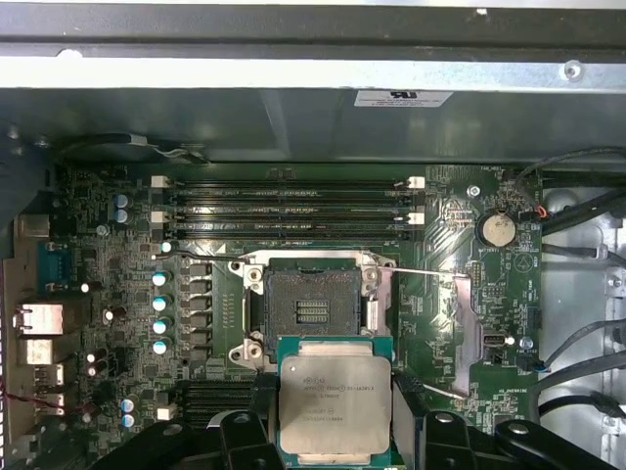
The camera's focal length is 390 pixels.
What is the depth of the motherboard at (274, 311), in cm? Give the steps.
True span: about 30.0 cm
Opposite edges: (27, 314), (538, 308)
Span in the image = sqrt((538 - 27)^2 + (314 - 308)^2) = 511 px
Depth = focal length * true span / span in the image = 390 * 30.0 / 511 = 22.9 cm
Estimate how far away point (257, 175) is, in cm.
23.9
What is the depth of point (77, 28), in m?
0.087
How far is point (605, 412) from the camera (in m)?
0.250
